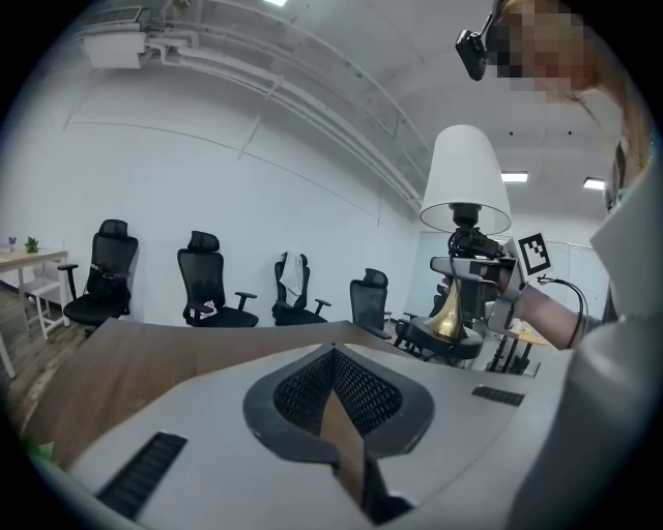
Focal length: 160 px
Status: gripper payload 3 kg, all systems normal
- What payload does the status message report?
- The status message reports a gripper payload of 3 kg.
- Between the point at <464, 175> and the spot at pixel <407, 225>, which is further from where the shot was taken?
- The spot at pixel <407, 225>, by depth.
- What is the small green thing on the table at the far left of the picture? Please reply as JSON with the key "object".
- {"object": "small green plant"}
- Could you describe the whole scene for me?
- This is a wide, fisheye view of a white-walled room with pipes running along the upper wall and a row of black office chairs. On the right, a person whose face is pixelated is near a table lamp with a white shade and a gold-coloured base. A pale gripper with dark, textured jaws fills the bottom of the view, in front of a brown tabletop.
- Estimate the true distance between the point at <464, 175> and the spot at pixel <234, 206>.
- About 1.9 meters.
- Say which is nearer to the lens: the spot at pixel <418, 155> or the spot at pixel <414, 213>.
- The spot at pixel <418, 155>.
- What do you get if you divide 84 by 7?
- Dividing 84 by 7 gives 12.
